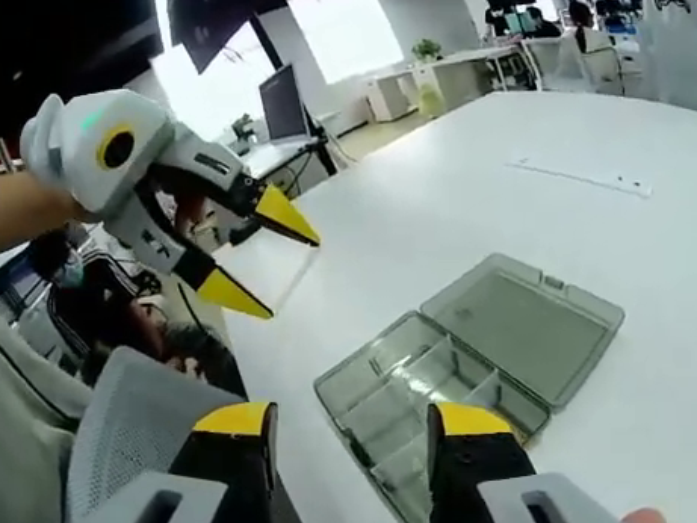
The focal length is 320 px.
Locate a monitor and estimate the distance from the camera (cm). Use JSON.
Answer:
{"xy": [283, 82], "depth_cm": 85.1}

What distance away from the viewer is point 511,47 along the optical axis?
3.08 m

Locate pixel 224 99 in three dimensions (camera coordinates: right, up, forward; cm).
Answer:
(-164.8, 218.3, 363.6)

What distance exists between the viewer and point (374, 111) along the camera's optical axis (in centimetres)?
467.1

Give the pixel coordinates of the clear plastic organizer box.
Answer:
[469,363]

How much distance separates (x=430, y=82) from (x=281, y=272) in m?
4.10

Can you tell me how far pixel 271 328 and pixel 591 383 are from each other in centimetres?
39.5

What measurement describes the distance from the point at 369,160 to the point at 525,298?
683 mm

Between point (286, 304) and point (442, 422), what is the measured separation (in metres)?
0.40

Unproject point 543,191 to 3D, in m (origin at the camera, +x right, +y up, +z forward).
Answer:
(0.307, 0.110, 0.426)

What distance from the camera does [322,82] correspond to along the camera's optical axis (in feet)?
14.07

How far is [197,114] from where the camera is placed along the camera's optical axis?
11.806 ft

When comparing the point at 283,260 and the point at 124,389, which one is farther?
the point at 283,260

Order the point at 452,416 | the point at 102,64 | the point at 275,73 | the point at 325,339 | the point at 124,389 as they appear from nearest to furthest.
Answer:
the point at 452,416 → the point at 124,389 → the point at 325,339 → the point at 275,73 → the point at 102,64

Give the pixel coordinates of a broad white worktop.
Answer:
(619,121)

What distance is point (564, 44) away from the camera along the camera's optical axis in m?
1.36

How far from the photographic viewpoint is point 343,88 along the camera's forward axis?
14.541 feet

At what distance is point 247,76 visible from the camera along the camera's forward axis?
3.60 m

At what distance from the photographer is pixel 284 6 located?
11.787 feet

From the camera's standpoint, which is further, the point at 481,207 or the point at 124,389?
the point at 481,207
